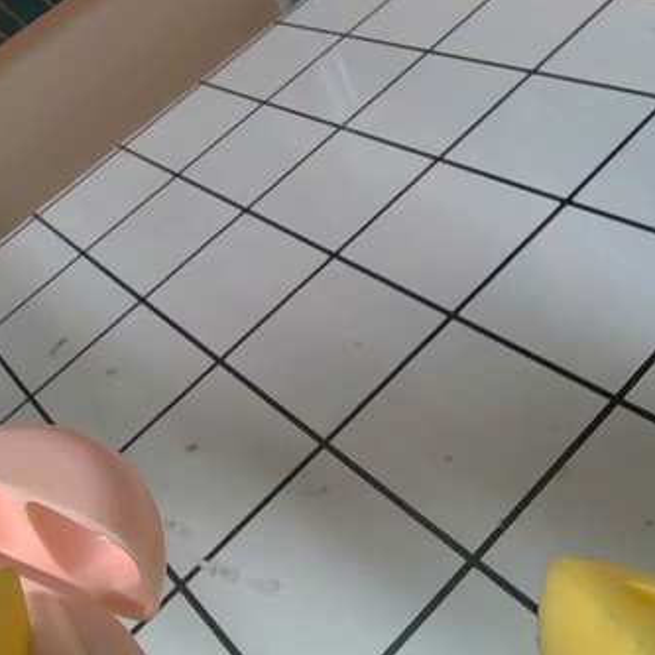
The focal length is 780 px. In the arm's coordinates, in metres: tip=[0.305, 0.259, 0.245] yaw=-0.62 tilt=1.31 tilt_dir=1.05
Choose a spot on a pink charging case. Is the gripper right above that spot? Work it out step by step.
Pink charging case: pixel (38, 502)
Where the gripper would land: below the picture
Offset right in the picture ≈ -0.030 m
Offset up in the picture ≈ 0.014 m
Picture right, in the arm's axes = (cos(yaw), sin(yaw)) = (cos(-0.62), sin(-0.62)) = (0.814, -0.581)
Picture up, in the arm's axes = (-sin(yaw), cos(yaw)) = (0.581, 0.814)
Move = offset right · picture right + offset up · picture up = -0.030 · (0.814, -0.581) + 0.014 · (0.581, 0.814) = (-0.016, 0.029) m
Target = tip + move = (0.305, 0.259) + (-0.016, 0.029) = (0.289, 0.288) m
Length of the move = √((-0.016)² + 0.029²) = 0.033 m
Lined up (within 0.02 m)? 0.033 ≥ 0.02, so no
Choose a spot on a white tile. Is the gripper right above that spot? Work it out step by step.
White tile: pixel (317, 585)
Where the gripper would land: below the picture
Offset right in the picture ≈ -0.066 m
Offset up in the picture ≈ 0.132 m
Picture right, in the arm's axes = (cos(yaw), sin(yaw)) = (cos(-0.62), sin(-0.62)) = (0.814, -0.581)
Picture up, in the arm's axes = (-sin(yaw), cos(yaw)) = (0.581, 0.814)
Move = offset right · picture right + offset up · picture up = -0.066 · (0.814, -0.581) + 0.132 · (0.581, 0.814) = (0.023, 0.146) m
Target = tip + move = (0.305, 0.259) + (0.023, 0.146) = (0.328, 0.405) m
Length of the move = √(0.023² + 0.146²) = 0.148 m
Lined up (within 0.02 m)? 0.148 ≥ 0.02, so no
